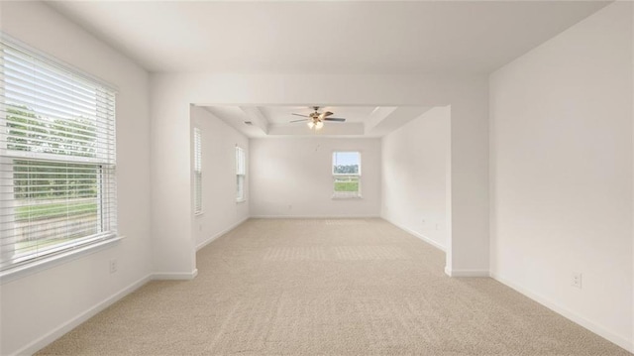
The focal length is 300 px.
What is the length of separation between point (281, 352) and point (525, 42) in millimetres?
3383

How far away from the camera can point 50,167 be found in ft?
7.14

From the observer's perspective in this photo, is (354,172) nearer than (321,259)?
No

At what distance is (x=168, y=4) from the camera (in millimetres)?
2150

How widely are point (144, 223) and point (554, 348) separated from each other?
3917 millimetres

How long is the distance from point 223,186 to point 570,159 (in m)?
5.63

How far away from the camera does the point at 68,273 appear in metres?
2.33

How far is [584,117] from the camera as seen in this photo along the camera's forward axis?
2.39 m

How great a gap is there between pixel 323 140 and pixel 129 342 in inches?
280

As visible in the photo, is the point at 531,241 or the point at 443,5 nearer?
the point at 443,5

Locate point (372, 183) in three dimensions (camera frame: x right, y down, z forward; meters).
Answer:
(1.67, 0.18, 8.81)

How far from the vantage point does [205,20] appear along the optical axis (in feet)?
7.75

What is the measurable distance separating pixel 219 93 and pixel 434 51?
95.3 inches

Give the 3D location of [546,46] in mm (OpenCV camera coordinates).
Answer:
(2141, -1230, 2760)

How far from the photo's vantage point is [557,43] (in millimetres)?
2646

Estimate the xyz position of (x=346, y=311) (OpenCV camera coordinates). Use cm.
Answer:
(26, 120, 264)

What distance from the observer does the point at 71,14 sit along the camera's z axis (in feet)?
7.52

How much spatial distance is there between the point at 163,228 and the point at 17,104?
191cm

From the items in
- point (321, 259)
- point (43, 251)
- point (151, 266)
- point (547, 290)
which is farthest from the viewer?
point (321, 259)

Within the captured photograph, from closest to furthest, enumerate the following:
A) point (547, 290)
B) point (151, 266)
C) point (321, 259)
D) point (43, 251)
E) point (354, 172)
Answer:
point (43, 251) → point (547, 290) → point (151, 266) → point (321, 259) → point (354, 172)

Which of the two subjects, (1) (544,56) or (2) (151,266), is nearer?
(1) (544,56)

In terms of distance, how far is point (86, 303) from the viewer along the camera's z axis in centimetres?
252

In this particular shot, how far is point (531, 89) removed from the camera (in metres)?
2.95
